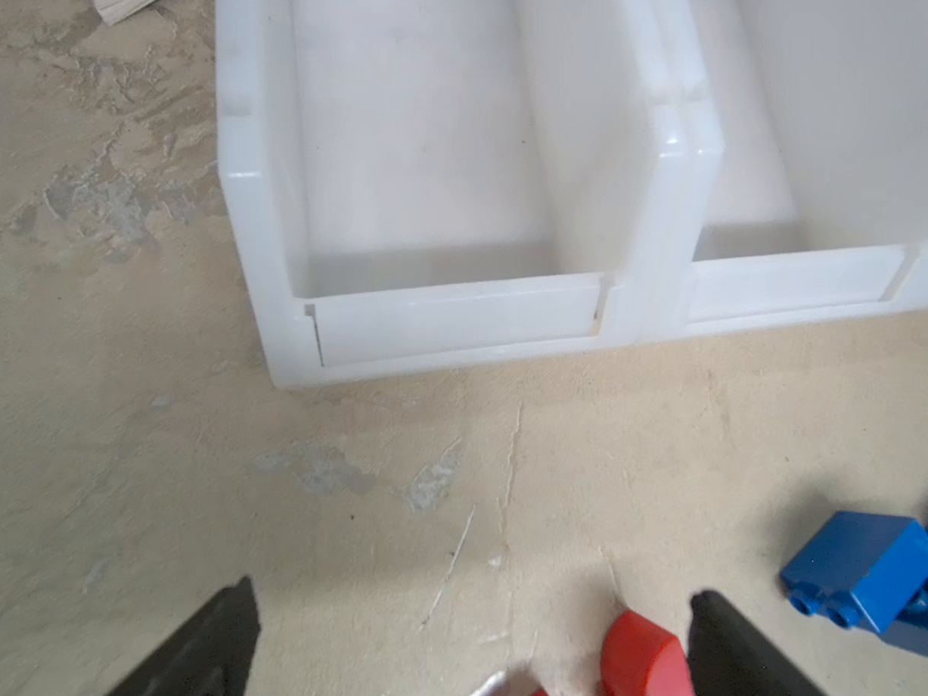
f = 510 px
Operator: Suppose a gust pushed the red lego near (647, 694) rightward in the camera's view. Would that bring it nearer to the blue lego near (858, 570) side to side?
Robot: yes
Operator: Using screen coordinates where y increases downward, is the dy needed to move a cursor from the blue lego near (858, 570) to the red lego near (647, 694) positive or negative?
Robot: positive
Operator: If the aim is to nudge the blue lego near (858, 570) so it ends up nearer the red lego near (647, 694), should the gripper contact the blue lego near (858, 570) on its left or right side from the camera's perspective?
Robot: right
